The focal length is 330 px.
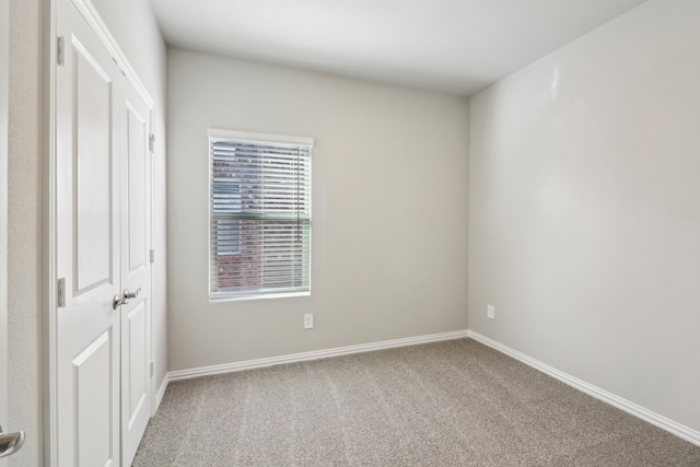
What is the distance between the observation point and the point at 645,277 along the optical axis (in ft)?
7.07

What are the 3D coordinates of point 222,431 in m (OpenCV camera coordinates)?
(-0.78, 1.21, 2.03)

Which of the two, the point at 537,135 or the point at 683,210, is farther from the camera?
the point at 537,135

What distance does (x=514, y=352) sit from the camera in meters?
3.14

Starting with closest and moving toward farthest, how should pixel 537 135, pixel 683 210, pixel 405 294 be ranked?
pixel 683 210, pixel 537 135, pixel 405 294

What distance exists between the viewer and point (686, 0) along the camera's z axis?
195 centimetres

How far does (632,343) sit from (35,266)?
3.16 m

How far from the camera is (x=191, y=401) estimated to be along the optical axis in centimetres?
236

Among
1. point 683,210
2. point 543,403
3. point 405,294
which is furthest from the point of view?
point 405,294

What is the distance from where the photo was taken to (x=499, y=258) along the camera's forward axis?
3334mm

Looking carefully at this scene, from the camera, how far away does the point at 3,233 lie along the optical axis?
677mm

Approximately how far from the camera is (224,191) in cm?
283

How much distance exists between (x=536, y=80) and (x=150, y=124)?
3.10 meters

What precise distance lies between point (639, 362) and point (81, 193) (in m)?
3.22

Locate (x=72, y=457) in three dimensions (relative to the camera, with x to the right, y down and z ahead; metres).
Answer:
(-0.95, 0.77, 1.14)

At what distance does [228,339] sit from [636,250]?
3118 mm

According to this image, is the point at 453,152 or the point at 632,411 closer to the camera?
the point at 632,411

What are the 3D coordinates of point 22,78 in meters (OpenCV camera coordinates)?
(-0.86, -0.41, 0.87)

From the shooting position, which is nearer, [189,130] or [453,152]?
[189,130]

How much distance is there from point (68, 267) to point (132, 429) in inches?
45.9

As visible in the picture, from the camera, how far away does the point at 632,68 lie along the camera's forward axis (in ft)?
7.30

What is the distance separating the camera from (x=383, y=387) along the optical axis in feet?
8.45

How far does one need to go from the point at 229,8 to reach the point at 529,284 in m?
3.23
